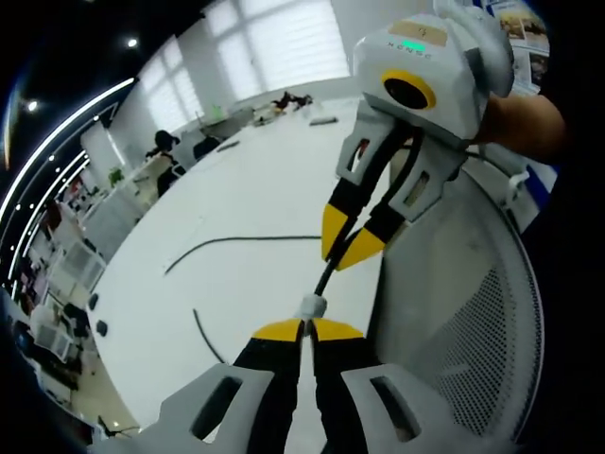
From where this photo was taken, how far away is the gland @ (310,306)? It's 4.5in away.
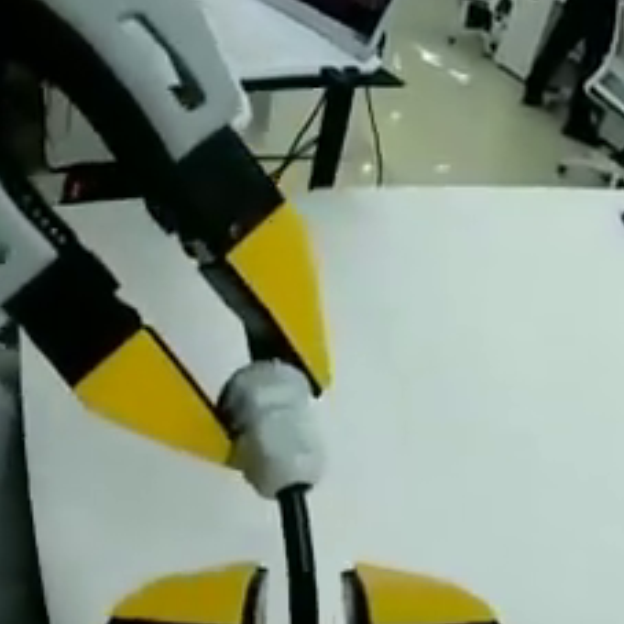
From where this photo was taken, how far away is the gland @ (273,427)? It's 4.9in away.
